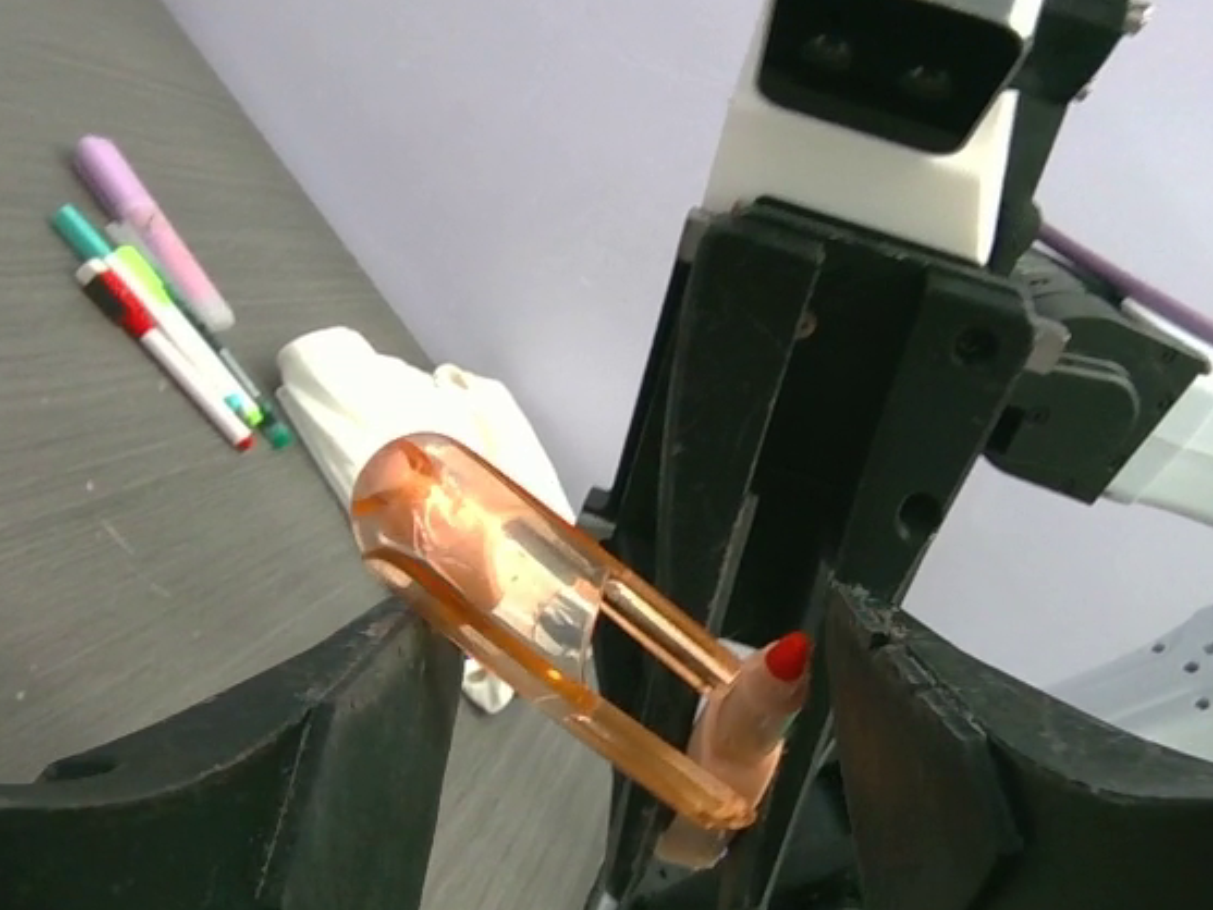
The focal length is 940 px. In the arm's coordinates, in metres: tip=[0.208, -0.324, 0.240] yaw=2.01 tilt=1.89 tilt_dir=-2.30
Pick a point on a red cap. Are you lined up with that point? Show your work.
Red cap: pixel (789, 649)
Going straight down, the gripper lands at: (641, 599)
Offset right in the picture ≈ 0.015 m
Offset up in the picture ≈ -0.014 m
Picture right, in the arm's axes = (cos(yaw), sin(yaw)) = (cos(2.01), sin(2.01)) = (-0.425, 0.905)
Picture up, in the arm's axes = (-sin(yaw), cos(yaw)) = (-0.905, -0.425)
Move = offset right × picture right + offset up × picture up = 0.015 × (-0.425, 0.905) + (-0.014) × (-0.905, -0.425) = (0.006, 0.020) m
Target = tip + move = (0.208, -0.324) + (0.006, 0.020) = (0.214, -0.304) m
Distance to move = √(0.006² + 0.020²) = 0.021 m
Lined up (within 0.02 m)? 0.021 ≥ 0.02, so no
